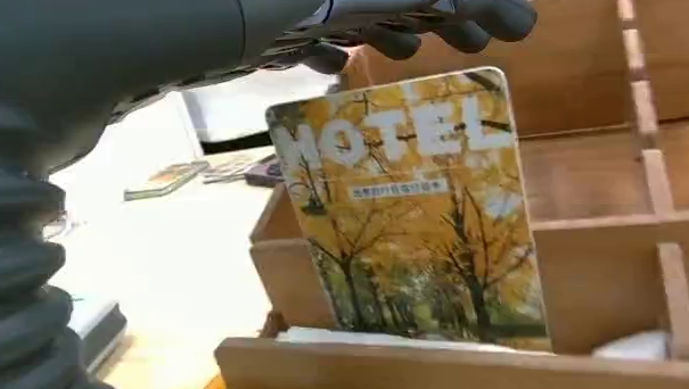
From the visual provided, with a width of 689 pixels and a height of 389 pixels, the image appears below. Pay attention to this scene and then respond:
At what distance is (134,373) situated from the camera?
242 mm

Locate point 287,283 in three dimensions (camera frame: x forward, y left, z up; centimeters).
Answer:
(13.9, 1.5, -2.4)

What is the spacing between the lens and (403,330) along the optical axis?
129 millimetres

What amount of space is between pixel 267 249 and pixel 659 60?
16.1cm

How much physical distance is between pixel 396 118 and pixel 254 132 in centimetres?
54.5

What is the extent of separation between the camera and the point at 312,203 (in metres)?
0.123

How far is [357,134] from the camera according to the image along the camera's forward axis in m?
0.111

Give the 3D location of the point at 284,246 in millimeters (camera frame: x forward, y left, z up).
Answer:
(134, 16, -14)

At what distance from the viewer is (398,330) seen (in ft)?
0.427

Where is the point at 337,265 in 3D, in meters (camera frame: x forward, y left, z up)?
(0.129, 0.001, -0.018)

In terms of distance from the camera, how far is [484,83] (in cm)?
9.6

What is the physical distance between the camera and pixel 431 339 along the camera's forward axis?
0.417ft

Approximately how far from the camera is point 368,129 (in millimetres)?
109

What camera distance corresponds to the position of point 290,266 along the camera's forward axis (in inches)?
5.35
